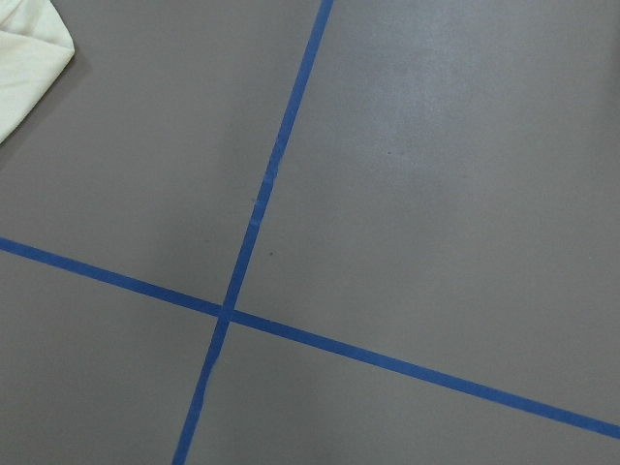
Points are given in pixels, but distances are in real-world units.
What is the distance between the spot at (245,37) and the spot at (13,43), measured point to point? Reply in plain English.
~0.202 m
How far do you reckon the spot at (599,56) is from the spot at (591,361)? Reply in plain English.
Just about 0.256 m.
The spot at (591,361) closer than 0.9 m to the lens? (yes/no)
yes
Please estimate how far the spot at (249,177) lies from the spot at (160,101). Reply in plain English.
Roughly 0.102 m in a straight line.
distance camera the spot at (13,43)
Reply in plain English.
Looks like 0.386 m.
